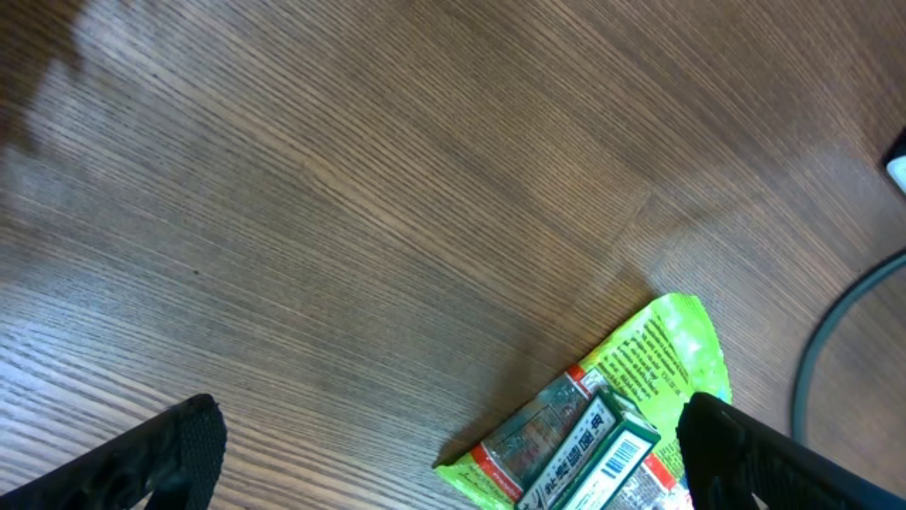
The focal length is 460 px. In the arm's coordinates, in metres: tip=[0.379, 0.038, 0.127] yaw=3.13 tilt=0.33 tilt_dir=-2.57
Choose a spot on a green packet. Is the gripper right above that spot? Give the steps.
Green packet: at (656, 360)
Where the gripper would land: (374, 247)
Gap right in the picture ≈ 0.159 m
Gap up in the picture ≈ -0.073 m
Picture right, in the arm's axes = (cos(yaw), sin(yaw)) = (cos(3.13), sin(3.13)) = (-1.000, 0.012)
Picture up, in the arm's axes = (-sin(yaw), cos(yaw)) = (-0.012, -1.000)
Move = gap right × picture right + gap up × picture up = 0.159 × (-1.000, 0.012) + (-0.073) × (-0.012, -1.000) = (-0.158, 0.075) m
Target = tip + move = (0.379, 0.038) + (-0.158, 0.075) = (0.221, 0.113) m
Distance to move = √((-0.158)² + 0.075²) = 0.175 m
Lined up (within 0.02 m)? 0.175 ≥ 0.02, so no
